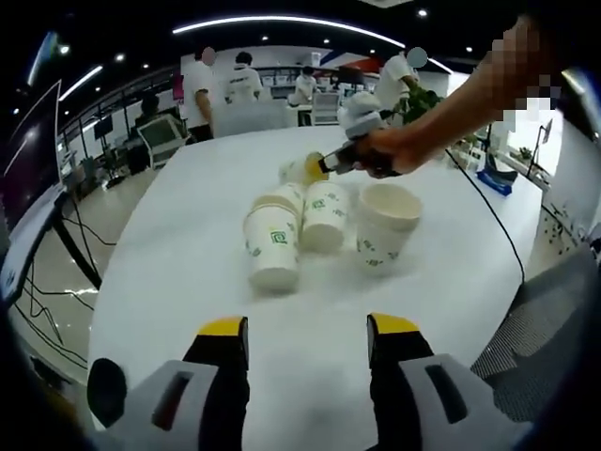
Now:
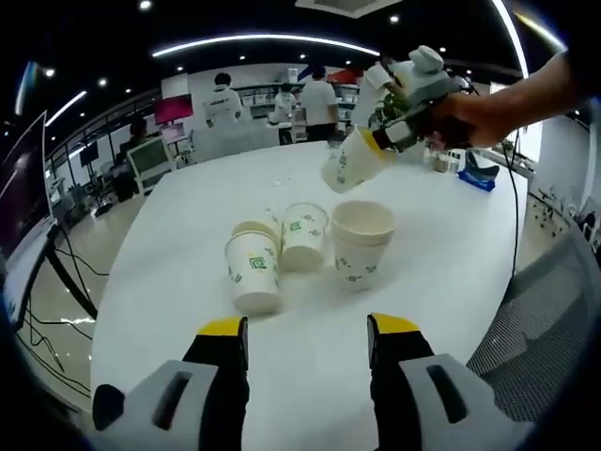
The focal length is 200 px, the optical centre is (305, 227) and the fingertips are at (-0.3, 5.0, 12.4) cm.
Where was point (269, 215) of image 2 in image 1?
[292, 191]
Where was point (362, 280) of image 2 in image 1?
[383, 265]
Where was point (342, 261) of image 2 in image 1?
[365, 243]
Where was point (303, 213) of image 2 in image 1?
[327, 192]
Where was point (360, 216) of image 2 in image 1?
[387, 199]
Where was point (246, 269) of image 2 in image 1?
[266, 243]
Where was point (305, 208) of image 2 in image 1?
[329, 186]
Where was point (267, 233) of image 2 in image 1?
[289, 208]
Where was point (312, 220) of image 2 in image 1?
[336, 199]
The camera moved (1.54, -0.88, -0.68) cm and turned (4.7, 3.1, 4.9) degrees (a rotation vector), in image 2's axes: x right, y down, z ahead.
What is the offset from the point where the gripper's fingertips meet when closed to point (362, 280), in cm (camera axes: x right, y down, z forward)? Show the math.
Match in image 1: (383, 265)
Lens distortion: too large to triangulate
Estimated depth: about 23.2 cm
Right of the camera: about 7.1 cm
Down from the camera: about 6.5 cm
From the fingertips = (right, down, depth) - fingertips = (7.1, 6.5, 23.2) - (-0.3, 5.0, 12.4) = (7.4, 1.5, 10.8) cm
Would the fingertips close on that exact spot? no
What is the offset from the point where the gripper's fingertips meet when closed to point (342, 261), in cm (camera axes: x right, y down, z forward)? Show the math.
Match in image 1: (365, 243)
Lens distortion: too large to triangulate
Estimated depth: about 22.2 cm
Right of the camera: about 4.2 cm
Down from the camera: about 3.9 cm
From the fingertips = (right, down, depth) - fingertips = (4.2, 3.9, 22.2) - (-0.3, 5.0, 12.4) = (4.5, -1.1, 9.8) cm
Would the fingertips close on that exact spot? no
